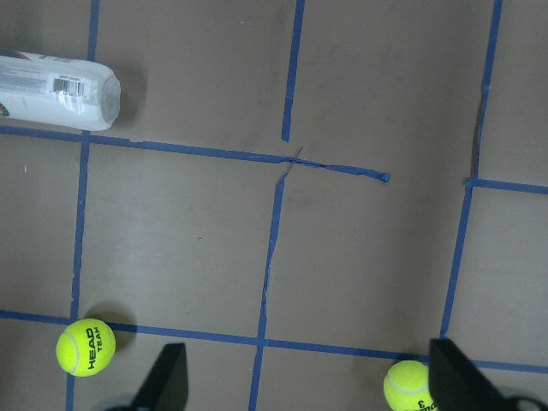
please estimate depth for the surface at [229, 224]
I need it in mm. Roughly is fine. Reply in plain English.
The distance from the camera to the surface at [229, 224] comes out to 503 mm.

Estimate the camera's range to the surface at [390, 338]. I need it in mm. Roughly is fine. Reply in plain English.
From the viewpoint of this photo, the surface at [390, 338] is 522 mm away.

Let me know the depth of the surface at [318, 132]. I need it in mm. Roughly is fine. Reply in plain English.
The surface at [318, 132] lies at roughly 491 mm from the camera.

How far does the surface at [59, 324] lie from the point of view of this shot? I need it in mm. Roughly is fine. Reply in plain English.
The distance from the camera to the surface at [59, 324] comes out to 515 mm.

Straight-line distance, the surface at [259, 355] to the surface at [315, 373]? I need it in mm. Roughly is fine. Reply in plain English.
The real-world distance between the surface at [259, 355] and the surface at [315, 373] is approximately 79 mm.

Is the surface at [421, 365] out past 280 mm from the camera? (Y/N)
Y

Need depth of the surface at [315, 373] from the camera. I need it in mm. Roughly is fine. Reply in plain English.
The range from the camera to the surface at [315, 373] is 526 mm.

